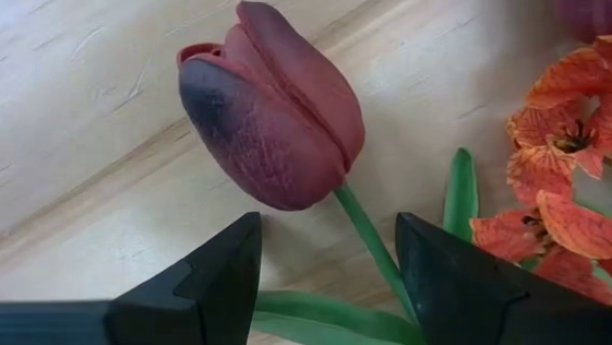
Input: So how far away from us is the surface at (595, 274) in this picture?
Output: 7.1 centimeters
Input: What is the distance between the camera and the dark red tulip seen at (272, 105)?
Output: 7.3 centimeters
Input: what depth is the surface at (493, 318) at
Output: 6.2 centimeters
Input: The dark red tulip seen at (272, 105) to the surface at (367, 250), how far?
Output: 5.8 centimeters
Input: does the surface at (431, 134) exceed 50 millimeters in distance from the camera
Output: yes
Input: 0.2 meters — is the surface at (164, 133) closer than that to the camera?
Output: yes
